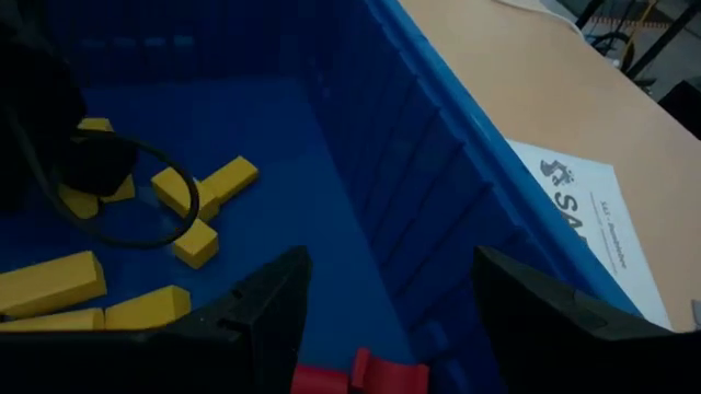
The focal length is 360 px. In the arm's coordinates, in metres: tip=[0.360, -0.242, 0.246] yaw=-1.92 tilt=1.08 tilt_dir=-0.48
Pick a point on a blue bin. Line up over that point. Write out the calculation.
Blue bin: at (308, 85)
Spot straight below the gripper: below the image
Error right in the image ≈ -0.029 m
Error up in the image ≈ 0.375 m
Image right, in the arm's axes = (cos(yaw), sin(yaw)) = (cos(-1.92), sin(-1.92)) = (-0.342, -0.940)
Image up, in the arm's axes = (-sin(yaw), cos(yaw)) = (0.940, -0.342)
Move = error right × image right + error up × image up = -0.029 × (-0.342, -0.940) + 0.375 × (0.940, -0.342) = (0.362, -0.101) m
New position = tip + move = (0.360, -0.242) + (0.362, -0.101) = (0.722, -0.343) m
Distance to move = √(0.362² + (-0.101)²) = 0.376 m
Lined up already (within 0.02 m)? 0.376 ≥ 0.02, so no
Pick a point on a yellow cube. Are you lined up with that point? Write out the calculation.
Yellow cube: at (237, 174)
Spot straight below the gripper: below the image
Error right in the image ≈ -0.089 m
Error up in the image ≈ 0.208 m
Image right, in the arm's axes = (cos(yaw), sin(yaw)) = (cos(-1.92), sin(-1.92)) = (-0.342, -0.940)
Image up, in the arm's axes = (-sin(yaw), cos(yaw)) = (0.940, -0.342)
Move = error right × image right + error up × image up = -0.089 × (-0.342, -0.940) + 0.208 × (0.940, -0.342) = (0.226, 0.013) m
New position = tip + move = (0.360, -0.242) + (0.226, 0.013) = (0.586, -0.229) m
Distance to move = √(0.226² + 0.013²) = 0.226 m
Lined up (within 0.02 m)? 0.226 ≥ 0.02, so no
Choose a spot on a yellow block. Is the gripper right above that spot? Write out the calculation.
Yellow block: at (57, 284)
Spot straight below the gripper: below the image
Error right in the image ≈ -0.196 m
Error up in the image ≈ 0.068 m
Image right, in the arm's axes = (cos(yaw), sin(yaw)) = (cos(-1.92), sin(-1.92)) = (-0.342, -0.940)
Image up, in the arm's axes = (-sin(yaw), cos(yaw)) = (0.940, -0.342)
Move = error right × image right + error up × image up = -0.196 × (-0.342, -0.940) + 0.068 × (0.940, -0.342) = (0.131, 0.161) m
New position = tip + move = (0.360, -0.242) + (0.131, 0.161) = (0.491, -0.081) m
Distance to move = √(0.131² + 0.161²) = 0.208 m
Lined up (within 0.02 m)? 0.208 ≥ 0.02, so no
